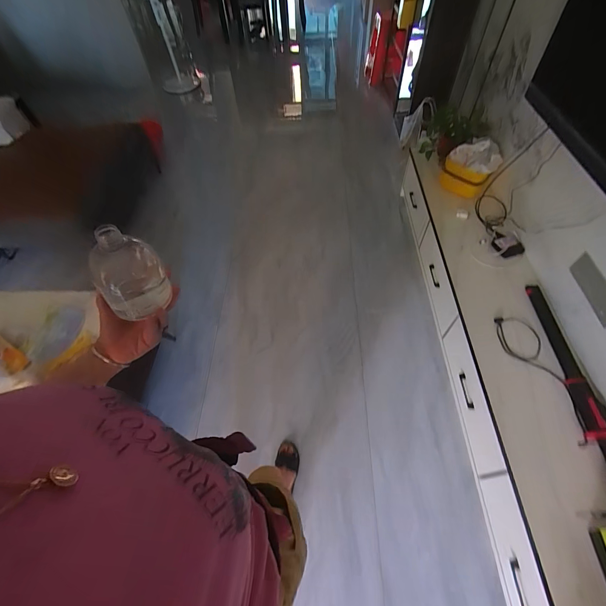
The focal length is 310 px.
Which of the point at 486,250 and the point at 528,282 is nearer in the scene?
the point at 528,282

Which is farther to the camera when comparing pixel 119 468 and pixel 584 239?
pixel 584 239

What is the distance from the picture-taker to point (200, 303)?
67.87 inches

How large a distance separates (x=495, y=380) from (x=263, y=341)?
1006 mm

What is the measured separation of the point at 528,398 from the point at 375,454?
2.137 ft

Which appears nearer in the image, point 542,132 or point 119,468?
point 119,468

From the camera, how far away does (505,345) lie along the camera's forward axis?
1.170 meters

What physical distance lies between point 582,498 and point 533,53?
1671mm

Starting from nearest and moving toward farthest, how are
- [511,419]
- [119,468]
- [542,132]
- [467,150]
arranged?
[119,468], [511,419], [542,132], [467,150]

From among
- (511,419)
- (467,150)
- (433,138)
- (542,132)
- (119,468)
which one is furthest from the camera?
(433,138)

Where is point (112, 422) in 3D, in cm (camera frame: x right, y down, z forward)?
(-15.4, 9.7, 25.1)

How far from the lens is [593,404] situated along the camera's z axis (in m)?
1.025

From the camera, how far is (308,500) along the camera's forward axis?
1.217 metres

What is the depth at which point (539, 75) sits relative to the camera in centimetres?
122.2

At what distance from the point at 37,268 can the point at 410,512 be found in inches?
93.47

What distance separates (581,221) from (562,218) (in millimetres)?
101

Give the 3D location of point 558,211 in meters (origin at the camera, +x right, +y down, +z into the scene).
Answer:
(0.989, -0.354, 1.207)

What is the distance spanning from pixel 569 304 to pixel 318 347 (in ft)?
3.280

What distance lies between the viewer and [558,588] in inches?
32.47

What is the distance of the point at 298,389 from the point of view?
144.8 cm

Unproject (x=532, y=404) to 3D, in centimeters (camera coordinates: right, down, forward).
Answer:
(77.0, 34.2, 104.5)

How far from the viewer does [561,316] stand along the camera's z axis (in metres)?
1.177

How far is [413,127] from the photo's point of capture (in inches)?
83.20
